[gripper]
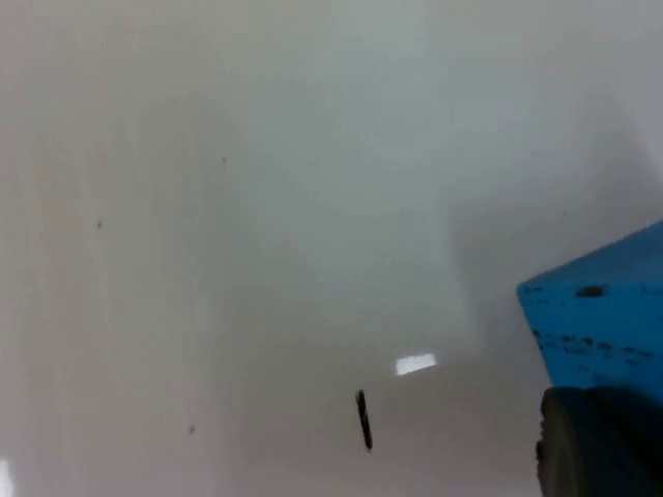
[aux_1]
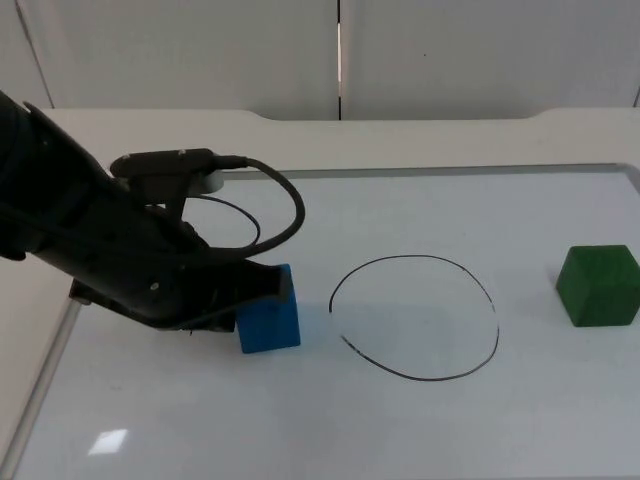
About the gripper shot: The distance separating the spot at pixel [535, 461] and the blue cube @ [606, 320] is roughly 50 millimetres.
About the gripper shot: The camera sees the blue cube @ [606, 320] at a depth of 111 millimetres.
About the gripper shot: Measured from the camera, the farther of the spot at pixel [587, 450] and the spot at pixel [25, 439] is the spot at pixel [25, 439].
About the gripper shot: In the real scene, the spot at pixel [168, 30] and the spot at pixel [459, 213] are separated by 77 millimetres, point to point.
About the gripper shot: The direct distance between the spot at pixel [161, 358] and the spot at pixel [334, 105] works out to 68 millimetres.
